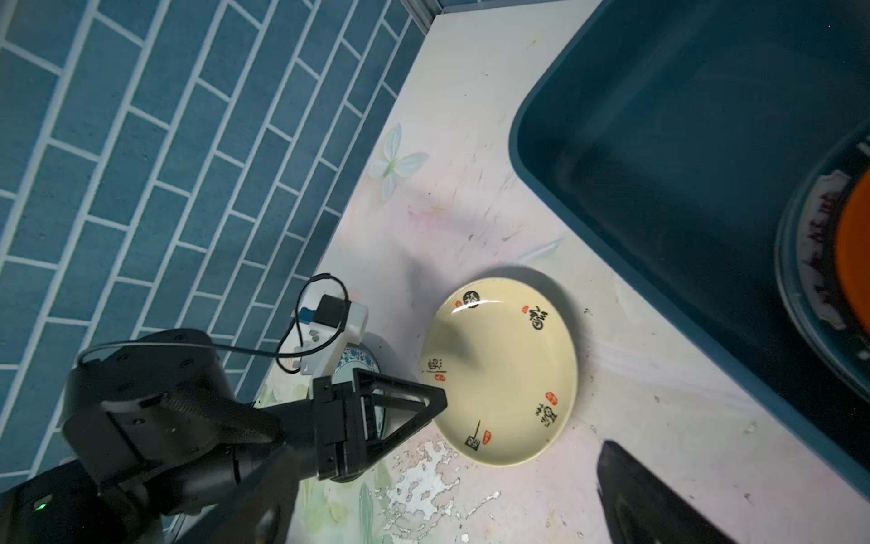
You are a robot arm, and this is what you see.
As the gripper's camera sees it, which way, up or down, to aim at the plastic bin seen at (x=659, y=142)? Answer: up
find the forward offset of the plastic bin seen at (x=659, y=142) from the fingertips along the approach axis
I need it in cm. Answer: 20.3 centimeters
Along the direction of approach, how far does the pale yellow plate seen at (x=503, y=373) lie ahead of the tips, in cm? Answer: 15.4 centimeters
What's the horizontal offset of the plastic bin seen at (x=659, y=142) from the tool tip in this view, in cm? Answer: 17.2 centimeters to the right
What direction, left or right, puts the gripper in line with the pale yellow plate seen at (x=503, y=373)? Answer: right
